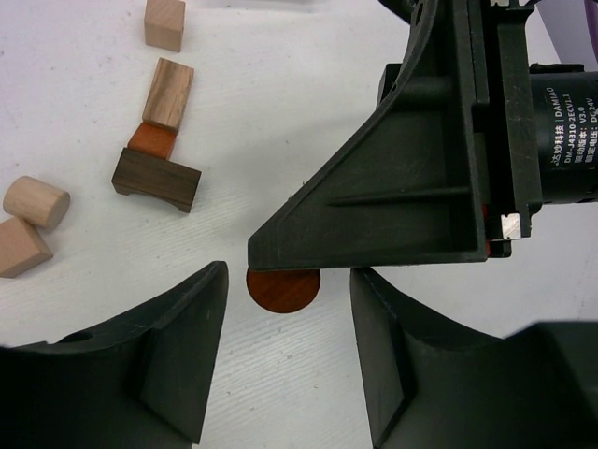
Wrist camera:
Is point column 249, row 20 nearer than 30 cm to the camera or not? Return JSON.
Answer:
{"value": false}
I'd like to know which is nearer the camera: point column 11, row 206 or point column 345, row 404. Return JSON.
Answer:
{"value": "point column 11, row 206"}
How far is point column 65, row 296 from where the picture was taken? (in centimetres) Return JSON.
Answer:
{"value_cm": 26.7}
What depth would a depth sensor at the camera report for point column 300, row 65? (in centimetres) Return JSON.
Answer:
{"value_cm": 37.6}
Of the two, point column 198, row 282 and point column 320, row 356, which is closest to the camera? Return JSON.
Answer:
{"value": "point column 198, row 282"}
Give an estimate of the distance between point column 65, row 296 and point column 11, row 206. (in centimetres) Return JSON.
Answer:
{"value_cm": 7.3}
what's the real distance point column 320, row 356 to point column 345, row 404
(in centimetres) Return JSON.
Answer:
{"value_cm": 4.9}
So how far is point column 249, row 20 from point column 198, row 282? (in centimetres) Return JSON.
Answer:
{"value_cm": 33.3}
